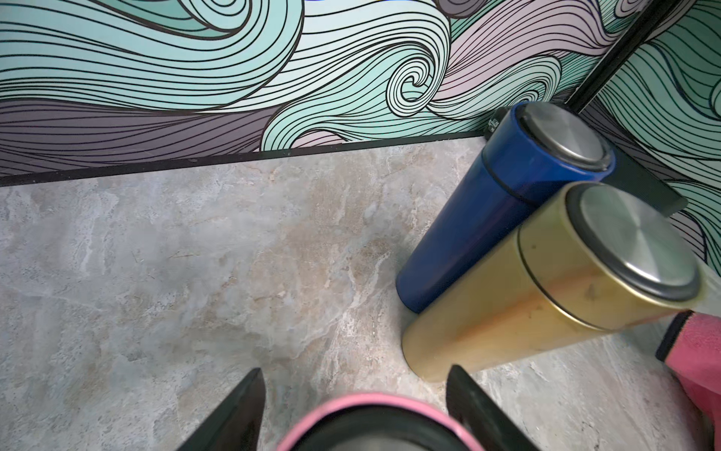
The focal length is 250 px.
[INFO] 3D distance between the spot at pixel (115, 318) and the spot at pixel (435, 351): 315 millimeters
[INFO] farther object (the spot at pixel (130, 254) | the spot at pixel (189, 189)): the spot at pixel (189, 189)
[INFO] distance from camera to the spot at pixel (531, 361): 303 millimeters
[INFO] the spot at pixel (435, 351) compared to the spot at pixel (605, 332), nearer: the spot at pixel (605, 332)
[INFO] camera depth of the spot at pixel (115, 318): 255 millimeters
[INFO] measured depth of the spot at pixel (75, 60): 276 millimeters
